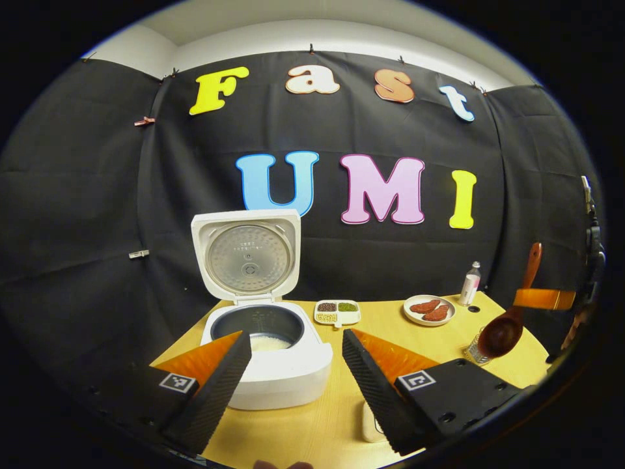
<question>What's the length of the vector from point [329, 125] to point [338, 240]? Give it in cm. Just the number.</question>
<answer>50.9</answer>
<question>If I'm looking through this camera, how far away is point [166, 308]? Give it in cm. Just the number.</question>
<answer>80.4</answer>
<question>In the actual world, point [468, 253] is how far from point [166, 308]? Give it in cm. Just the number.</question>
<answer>151.1</answer>
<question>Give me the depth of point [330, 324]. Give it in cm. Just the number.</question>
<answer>59.3</answer>
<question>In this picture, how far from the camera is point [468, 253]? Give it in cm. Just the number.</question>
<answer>76.9</answer>
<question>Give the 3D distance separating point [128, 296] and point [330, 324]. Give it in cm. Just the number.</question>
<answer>88.3</answer>
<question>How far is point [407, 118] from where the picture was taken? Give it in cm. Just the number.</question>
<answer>66.7</answer>
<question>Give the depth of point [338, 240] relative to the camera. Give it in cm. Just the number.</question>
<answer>77.5</answer>
